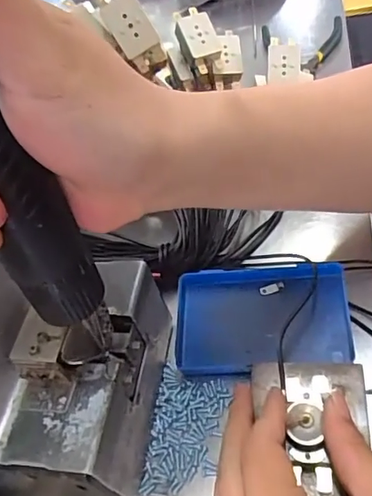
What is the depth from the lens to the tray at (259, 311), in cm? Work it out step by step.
Edges: (176, 327), (349, 311)
Physical size across the line of sight: about 11.8 cm
Size in pixels = sqrt((349 - 176)^2 + (327 - 311)^2) = 174 px
Focal length: about 490 px
Depth = focal length * physical size / size in pixels = 490 * 11.8 / 174 = 33.2 cm
